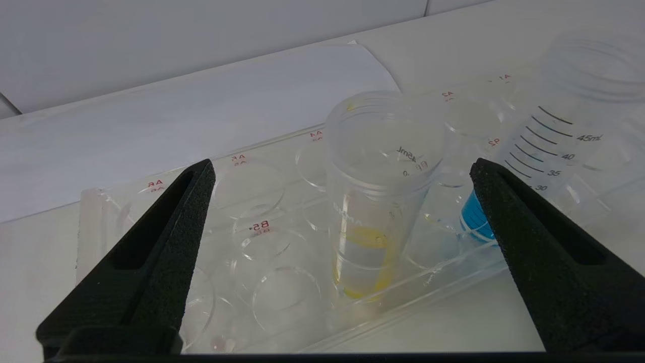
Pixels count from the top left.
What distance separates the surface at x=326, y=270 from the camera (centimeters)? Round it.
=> ~19 centimeters
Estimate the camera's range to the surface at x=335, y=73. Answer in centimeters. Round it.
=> ~29 centimeters
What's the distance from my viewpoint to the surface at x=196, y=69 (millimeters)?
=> ~306 millimeters
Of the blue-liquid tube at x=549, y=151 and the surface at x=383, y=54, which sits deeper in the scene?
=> the surface at x=383, y=54
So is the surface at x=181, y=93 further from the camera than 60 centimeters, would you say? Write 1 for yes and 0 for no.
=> 0
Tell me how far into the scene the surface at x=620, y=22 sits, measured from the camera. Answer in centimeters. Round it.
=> ~34 centimeters
